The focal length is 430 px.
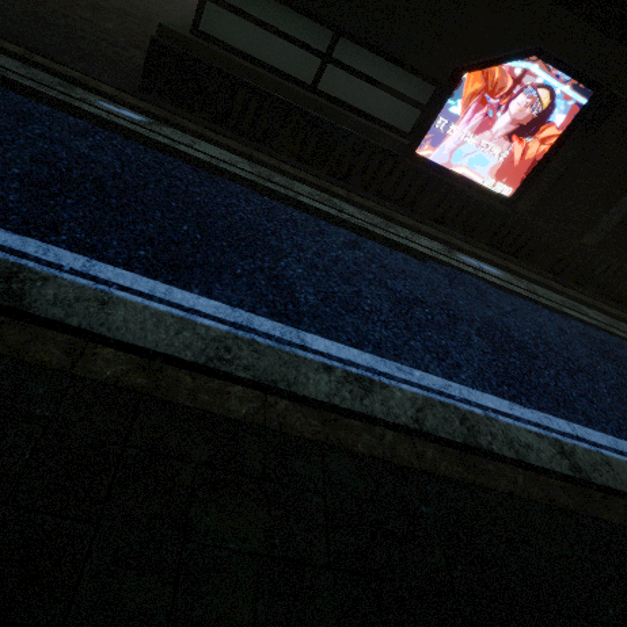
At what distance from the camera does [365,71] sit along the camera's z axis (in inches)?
260

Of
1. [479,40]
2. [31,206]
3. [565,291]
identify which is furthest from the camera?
[565,291]

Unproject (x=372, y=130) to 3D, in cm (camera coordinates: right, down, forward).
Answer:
(94, -295, 686)

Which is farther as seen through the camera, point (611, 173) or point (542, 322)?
point (611, 173)

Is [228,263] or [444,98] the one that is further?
[444,98]

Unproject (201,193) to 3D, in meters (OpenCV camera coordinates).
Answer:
(-1.31, -1.40, 4.91)

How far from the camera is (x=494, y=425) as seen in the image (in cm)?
423

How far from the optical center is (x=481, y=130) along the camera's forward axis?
6960 millimetres

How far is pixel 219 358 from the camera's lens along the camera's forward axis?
3.25m

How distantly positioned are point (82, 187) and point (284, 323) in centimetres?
232

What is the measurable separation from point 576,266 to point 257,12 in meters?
7.39

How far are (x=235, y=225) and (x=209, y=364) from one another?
2048 mm

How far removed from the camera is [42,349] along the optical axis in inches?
101

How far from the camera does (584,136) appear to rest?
6959mm

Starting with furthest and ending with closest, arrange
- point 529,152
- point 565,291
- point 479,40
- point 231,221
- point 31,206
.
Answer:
1. point 565,291
2. point 529,152
3. point 479,40
4. point 231,221
5. point 31,206

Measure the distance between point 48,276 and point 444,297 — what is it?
459 cm

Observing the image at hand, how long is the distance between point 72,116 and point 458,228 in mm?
6408

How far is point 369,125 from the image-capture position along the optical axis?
6.80m

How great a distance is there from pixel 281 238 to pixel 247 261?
81 centimetres

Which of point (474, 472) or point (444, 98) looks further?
point (444, 98)

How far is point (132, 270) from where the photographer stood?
3.45m

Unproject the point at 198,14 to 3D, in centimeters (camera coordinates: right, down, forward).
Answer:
(-167, -433, 590)

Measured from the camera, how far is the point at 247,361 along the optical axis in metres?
3.35
